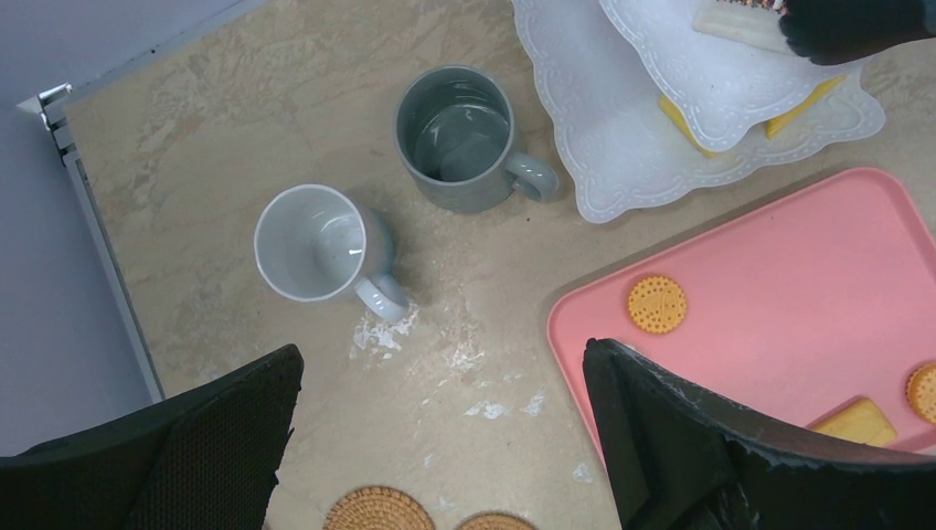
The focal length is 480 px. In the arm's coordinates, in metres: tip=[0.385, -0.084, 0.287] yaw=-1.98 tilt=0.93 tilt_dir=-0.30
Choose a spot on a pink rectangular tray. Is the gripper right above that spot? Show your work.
Pink rectangular tray: pixel (804, 334)
Going straight down, the gripper lands at: (506, 327)
Gap right in the picture: about 0.243 m
Gap up in the picture: about -0.003 m
Picture right, in the arm's axes = (cos(yaw), sin(yaw)) = (cos(-1.98), sin(-1.98)) = (-0.398, -0.917)
Picture up, in the arm's axes = (-sin(yaw), cos(yaw)) = (0.917, -0.398)
Move = gap right * picture right + gap up * picture up = 0.243 * (-0.398, -0.917) + (-0.003) * (0.917, -0.398) = (-0.099, -0.222) m
Target = tip + move = (0.385, -0.084) + (-0.099, -0.222) = (0.286, -0.306) m
Distance to move = sqrt((-0.099)^2 + (-0.222)^2) = 0.243 m
Lined up (within 0.02 m)? 0.243 >= 0.02, so no
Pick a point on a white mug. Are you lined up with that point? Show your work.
White mug: pixel (322, 243)
Going straight down, the gripper lands at: (506, 327)
Gap right in the picture: about -0.167 m
Gap up in the picture: about 0.075 m
Picture right, in the arm's axes = (cos(yaw), sin(yaw)) = (cos(-1.98), sin(-1.98)) = (-0.398, -0.917)
Picture up, in the arm's axes = (-sin(yaw), cos(yaw)) = (0.917, -0.398)
Move = gap right * picture right + gap up * picture up = -0.167 * (-0.398, -0.917) + 0.075 * (0.917, -0.398) = (0.135, 0.123) m
Target = tip + move = (0.385, -0.084) + (0.135, 0.123) = (0.520, 0.039) m
Distance to move = sqrt(0.135^2 + 0.123^2) = 0.183 m
Lined up (within 0.02 m)? 0.183 >= 0.02, so no
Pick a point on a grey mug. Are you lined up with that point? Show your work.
Grey mug: pixel (466, 155)
Going straight down, the gripper lands at: (506, 327)
Gap right in the picture: about -0.035 m
Gap up in the picture: about 0.152 m
Picture right, in the arm's axes = (cos(yaw), sin(yaw)) = (cos(-1.98), sin(-1.98)) = (-0.398, -0.917)
Picture up, in the arm's axes = (-sin(yaw), cos(yaw)) = (0.917, -0.398)
Move = gap right * picture right + gap up * picture up = -0.035 * (-0.398, -0.917) + 0.152 * (0.917, -0.398) = (0.153, -0.028) m
Target = tip + move = (0.385, -0.084) + (0.153, -0.028) = (0.538, -0.112) m
Distance to move = sqrt(0.153^2 + (-0.028)^2) = 0.156 m
Lined up (within 0.02 m)? 0.156 >= 0.02, so no
